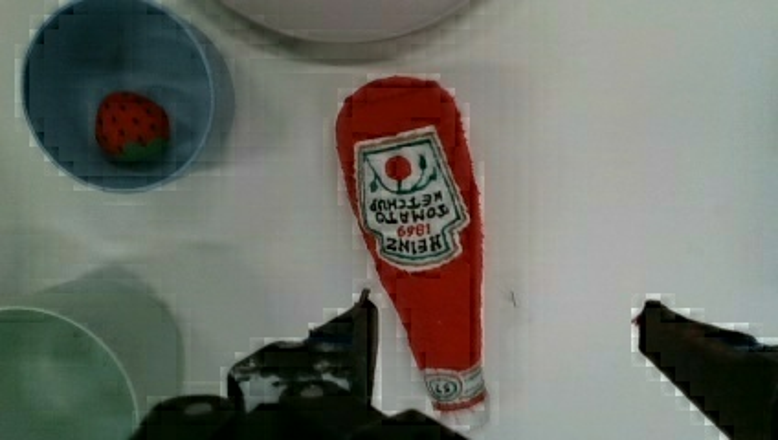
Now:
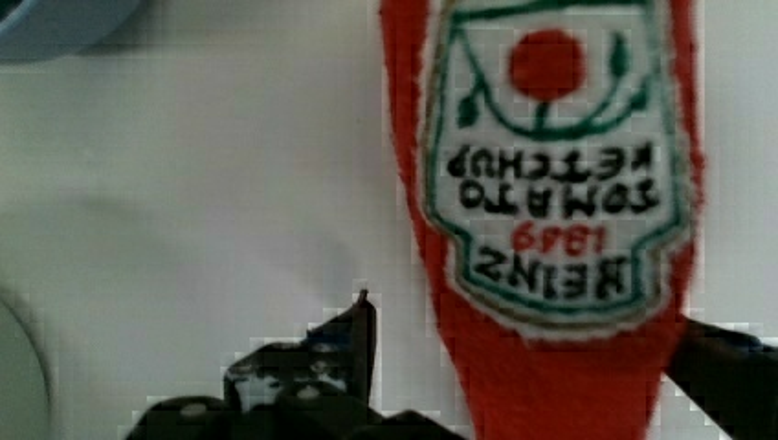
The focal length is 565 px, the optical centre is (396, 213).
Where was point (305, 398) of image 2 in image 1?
on the gripper
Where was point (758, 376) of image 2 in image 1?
on the gripper
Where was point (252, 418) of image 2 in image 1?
on the gripper
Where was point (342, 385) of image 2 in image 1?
on the gripper
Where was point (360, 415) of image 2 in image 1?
on the gripper
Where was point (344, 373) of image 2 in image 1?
on the gripper
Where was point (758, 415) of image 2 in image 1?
on the gripper
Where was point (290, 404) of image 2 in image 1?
on the gripper
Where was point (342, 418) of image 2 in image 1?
on the gripper
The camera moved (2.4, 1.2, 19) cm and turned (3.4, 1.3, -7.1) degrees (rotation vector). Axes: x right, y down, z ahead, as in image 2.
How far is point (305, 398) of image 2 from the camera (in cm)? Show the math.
In image 1: it moves with the camera, so can't triangulate
Estimated depth: about 10.0 cm
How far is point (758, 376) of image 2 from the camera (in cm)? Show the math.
In image 1: it moves with the camera, so can't triangulate
Estimated depth: about 11.8 cm
